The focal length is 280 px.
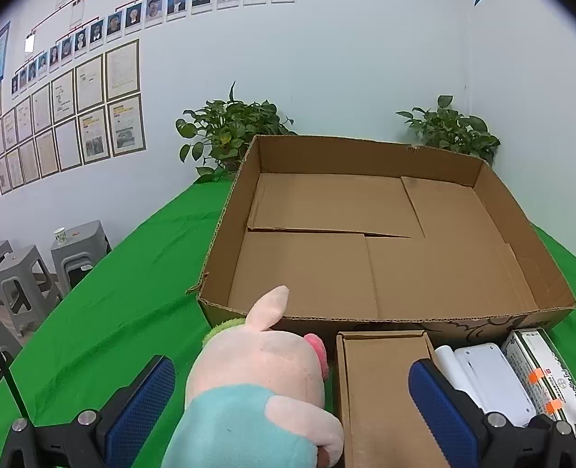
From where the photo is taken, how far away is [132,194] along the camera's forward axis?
138.4 centimetres

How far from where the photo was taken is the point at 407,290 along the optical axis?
303 millimetres

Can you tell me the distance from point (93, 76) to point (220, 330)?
1.657 m

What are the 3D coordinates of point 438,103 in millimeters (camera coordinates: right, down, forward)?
(725, -672, 1132)

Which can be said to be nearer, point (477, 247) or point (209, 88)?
point (477, 247)

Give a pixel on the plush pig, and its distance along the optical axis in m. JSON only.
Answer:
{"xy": [253, 420], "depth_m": 0.107}

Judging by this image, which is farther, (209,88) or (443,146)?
(209,88)

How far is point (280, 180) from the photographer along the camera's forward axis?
490 millimetres

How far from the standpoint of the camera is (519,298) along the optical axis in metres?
0.313

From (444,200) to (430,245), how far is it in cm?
15.0

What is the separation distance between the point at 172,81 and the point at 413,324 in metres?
1.416

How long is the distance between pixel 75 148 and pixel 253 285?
5.375 ft

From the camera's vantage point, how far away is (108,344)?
11.28 inches

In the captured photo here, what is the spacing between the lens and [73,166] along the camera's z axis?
4.245ft

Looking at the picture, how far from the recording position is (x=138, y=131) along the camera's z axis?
124.2cm

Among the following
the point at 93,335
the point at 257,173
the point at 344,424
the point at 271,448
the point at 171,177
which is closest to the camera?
the point at 271,448

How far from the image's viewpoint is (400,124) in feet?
4.006

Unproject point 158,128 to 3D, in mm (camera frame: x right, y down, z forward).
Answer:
(-644, -551, 1242)
